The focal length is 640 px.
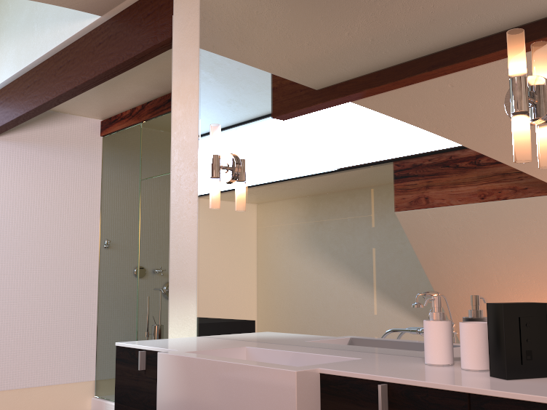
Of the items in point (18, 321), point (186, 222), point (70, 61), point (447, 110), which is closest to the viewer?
point (447, 110)

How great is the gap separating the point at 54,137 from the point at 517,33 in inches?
179

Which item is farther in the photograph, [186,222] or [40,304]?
[40,304]

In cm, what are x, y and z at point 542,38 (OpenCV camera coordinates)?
(68, -42, 162)

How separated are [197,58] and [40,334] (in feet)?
10.7

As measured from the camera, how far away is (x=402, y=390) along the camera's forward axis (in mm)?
1395

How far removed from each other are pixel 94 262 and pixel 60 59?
2094 mm

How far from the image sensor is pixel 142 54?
3246 mm

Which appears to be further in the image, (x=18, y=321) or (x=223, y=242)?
(x=18, y=321)

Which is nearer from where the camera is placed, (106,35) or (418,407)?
(418,407)

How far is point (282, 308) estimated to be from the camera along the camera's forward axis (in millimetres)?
2229

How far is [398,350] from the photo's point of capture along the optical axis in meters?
1.85

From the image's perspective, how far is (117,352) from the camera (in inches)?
91.8

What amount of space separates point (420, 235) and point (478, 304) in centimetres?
26

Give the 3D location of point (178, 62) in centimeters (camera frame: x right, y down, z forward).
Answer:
(-43, -64, 292)

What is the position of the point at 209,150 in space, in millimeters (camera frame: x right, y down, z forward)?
(-263, -224, 2645)

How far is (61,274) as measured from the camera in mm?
5332

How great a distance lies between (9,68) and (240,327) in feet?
10.3

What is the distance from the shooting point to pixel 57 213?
17.6 ft

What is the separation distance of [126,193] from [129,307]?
93 cm

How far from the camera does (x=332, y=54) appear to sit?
2.17 m

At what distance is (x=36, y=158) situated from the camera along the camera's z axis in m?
5.30

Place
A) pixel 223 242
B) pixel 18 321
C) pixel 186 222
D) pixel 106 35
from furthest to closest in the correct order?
pixel 18 321
pixel 106 35
pixel 186 222
pixel 223 242
